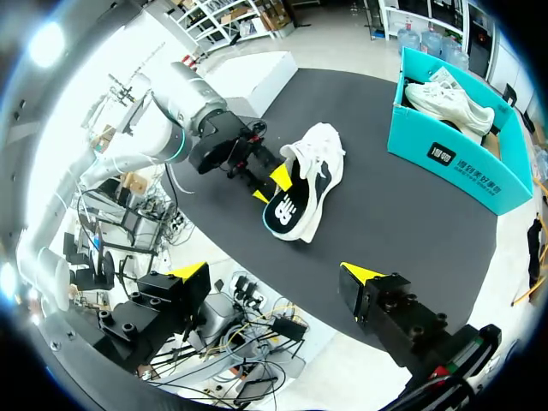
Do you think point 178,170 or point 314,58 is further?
point 314,58

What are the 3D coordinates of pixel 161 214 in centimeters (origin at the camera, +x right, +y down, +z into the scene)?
(-126.9, 13.8, 173.3)

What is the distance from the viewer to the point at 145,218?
4.996ft

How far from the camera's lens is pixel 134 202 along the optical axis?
1820mm

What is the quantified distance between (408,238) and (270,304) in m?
0.937

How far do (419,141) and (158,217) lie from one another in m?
2.170

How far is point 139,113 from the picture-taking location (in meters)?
1.583

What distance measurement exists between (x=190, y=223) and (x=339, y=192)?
62.56 inches

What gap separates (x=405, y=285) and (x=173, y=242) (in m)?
1.991

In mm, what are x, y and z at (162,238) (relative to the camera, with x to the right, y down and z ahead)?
(-1280, 412, 1738)

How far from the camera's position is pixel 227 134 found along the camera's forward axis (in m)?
0.270

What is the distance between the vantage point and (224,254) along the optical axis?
1.362 m

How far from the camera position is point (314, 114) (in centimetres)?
48.1

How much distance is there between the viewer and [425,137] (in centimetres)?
23.9

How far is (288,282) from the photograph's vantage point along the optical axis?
37.5cm

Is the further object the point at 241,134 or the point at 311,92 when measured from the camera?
the point at 311,92

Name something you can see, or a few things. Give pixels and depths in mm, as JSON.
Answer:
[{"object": "shoe", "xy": [313, 167], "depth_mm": 331}]

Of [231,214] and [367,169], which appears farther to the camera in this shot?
[231,214]
